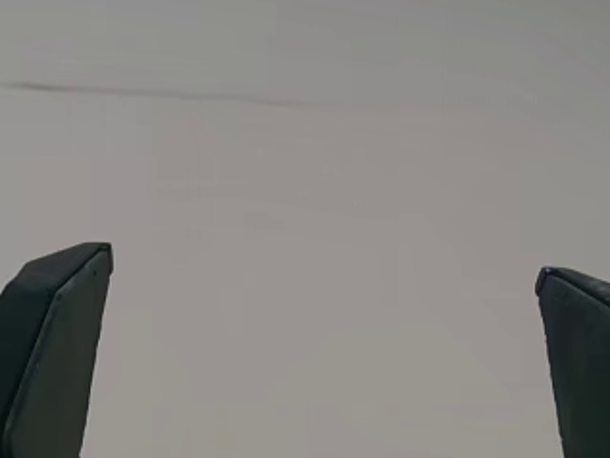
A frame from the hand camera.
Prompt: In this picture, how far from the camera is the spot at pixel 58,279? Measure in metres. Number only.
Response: 0.102

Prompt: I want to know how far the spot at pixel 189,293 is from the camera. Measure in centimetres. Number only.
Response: 28.9

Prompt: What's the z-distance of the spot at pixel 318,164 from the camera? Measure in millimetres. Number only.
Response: 380

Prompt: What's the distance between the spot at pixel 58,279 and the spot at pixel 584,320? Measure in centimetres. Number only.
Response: 7.2

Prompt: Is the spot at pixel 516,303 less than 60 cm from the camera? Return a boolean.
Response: True

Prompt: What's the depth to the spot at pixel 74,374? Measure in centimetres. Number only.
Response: 10.3

